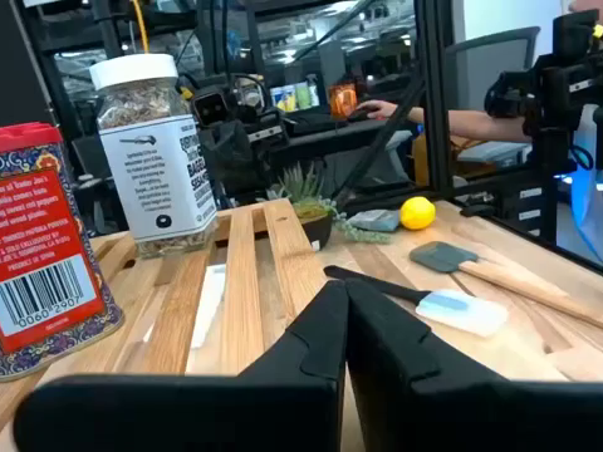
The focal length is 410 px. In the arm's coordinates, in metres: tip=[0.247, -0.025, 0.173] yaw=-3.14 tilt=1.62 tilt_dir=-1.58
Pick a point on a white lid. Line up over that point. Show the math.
White lid: pixel (142, 67)
Spot straight below the gripper: below the picture
Offset right in the picture ≈ -0.078 m
Offset up in the picture ≈ 0.127 m
Picture right, in the arm's axes = (cos(yaw), sin(yaw)) = (cos(-3.14), sin(-3.14)) = (-1.000, -0.002)
Picture up, in the arm's axes = (-sin(yaw), cos(yaw)) = (0.002, -1.000)
Move = offset right × picture right + offset up × picture up = -0.078 × (-1.000, -0.002) + 0.127 × (0.002, -1.000) = (0.078, -0.127) m
Target = tip + move = (0.247, -0.025) + (0.078, -0.127) = (0.325, -0.152) m
Distance to move = √(0.078² + (-0.127)²) = 0.149 m
Lined up before the move (within 0.02 m)? 0.149 ≥ 0.02, so no
